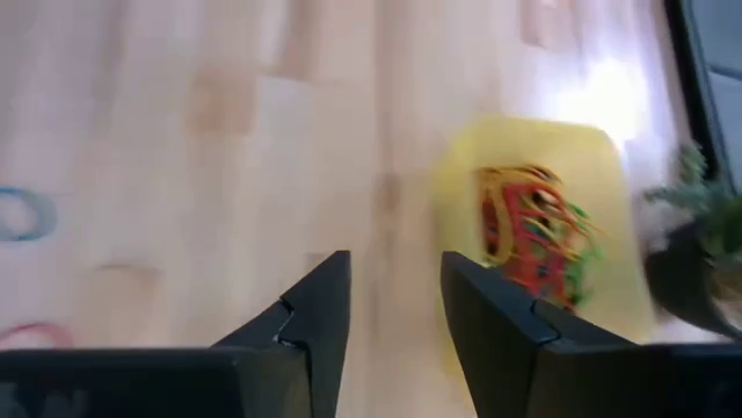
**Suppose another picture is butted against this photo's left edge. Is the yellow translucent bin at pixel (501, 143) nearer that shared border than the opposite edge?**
no

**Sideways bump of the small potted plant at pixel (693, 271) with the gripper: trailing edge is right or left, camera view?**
left

